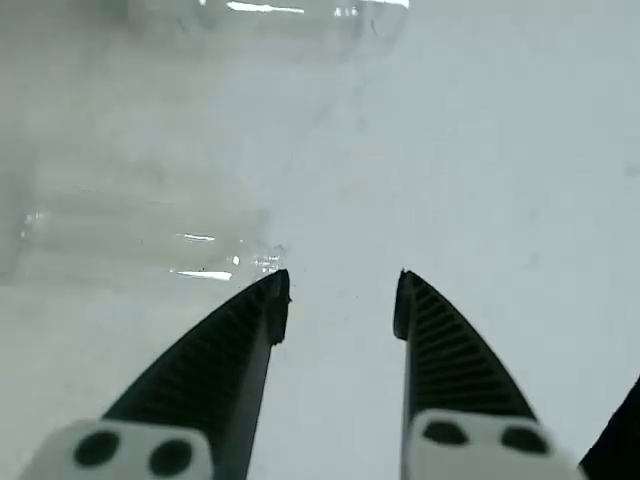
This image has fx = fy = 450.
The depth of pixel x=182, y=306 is 228 mm.
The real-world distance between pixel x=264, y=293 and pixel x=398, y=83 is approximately 175 mm.
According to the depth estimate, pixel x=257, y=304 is 120 mm from the camera.
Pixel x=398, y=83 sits 254 mm from the camera.
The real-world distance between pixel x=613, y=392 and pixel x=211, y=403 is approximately 386 mm.
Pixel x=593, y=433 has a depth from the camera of 366 mm.
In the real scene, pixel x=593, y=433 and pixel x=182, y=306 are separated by 343 mm, point to point.
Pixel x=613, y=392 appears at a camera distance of 365 mm.
